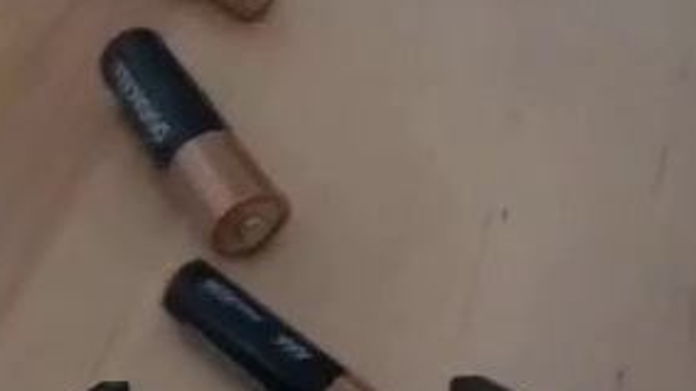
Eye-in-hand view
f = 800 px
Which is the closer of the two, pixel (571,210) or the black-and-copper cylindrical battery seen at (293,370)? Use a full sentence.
Of pixel (571,210) and the black-and-copper cylindrical battery seen at (293,370), nearest the camera position is the black-and-copper cylindrical battery seen at (293,370).
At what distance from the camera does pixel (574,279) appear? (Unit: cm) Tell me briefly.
Pixel (574,279) is at a depth of 12.9 cm.
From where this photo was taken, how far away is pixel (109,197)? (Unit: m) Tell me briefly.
The depth of pixel (109,197) is 0.138 m.
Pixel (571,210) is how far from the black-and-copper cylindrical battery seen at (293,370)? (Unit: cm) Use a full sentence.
Between the black-and-copper cylindrical battery seen at (293,370) and pixel (571,210), the distance is 5.7 cm.
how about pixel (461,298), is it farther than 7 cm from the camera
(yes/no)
yes
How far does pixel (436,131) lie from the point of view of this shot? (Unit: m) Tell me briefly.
The z-distance from the camera to pixel (436,131) is 0.149 m.
